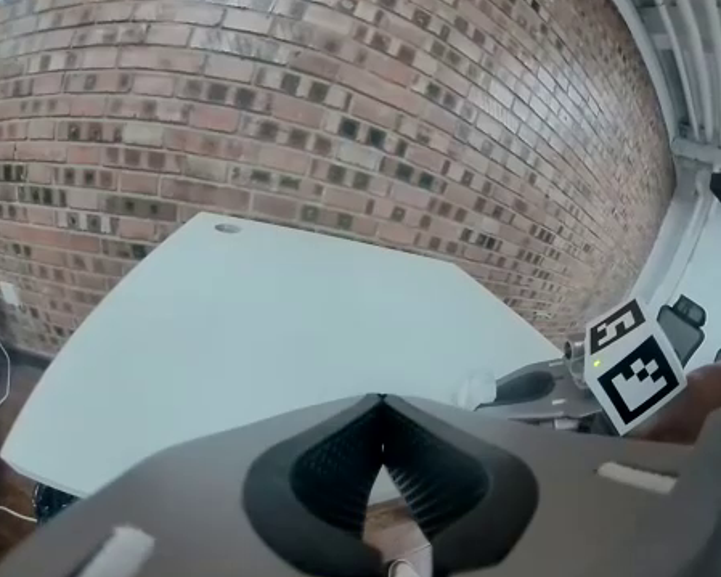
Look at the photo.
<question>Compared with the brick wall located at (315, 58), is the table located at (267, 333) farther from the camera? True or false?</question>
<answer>False.</answer>
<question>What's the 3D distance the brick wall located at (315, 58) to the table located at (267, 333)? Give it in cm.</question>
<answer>61.2 cm.</answer>
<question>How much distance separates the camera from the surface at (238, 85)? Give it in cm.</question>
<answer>42.4 cm.</answer>
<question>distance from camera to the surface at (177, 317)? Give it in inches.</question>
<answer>9.4 in.</answer>
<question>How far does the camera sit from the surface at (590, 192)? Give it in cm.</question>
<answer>88.2 cm.</answer>
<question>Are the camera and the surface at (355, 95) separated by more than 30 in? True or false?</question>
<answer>False.</answer>
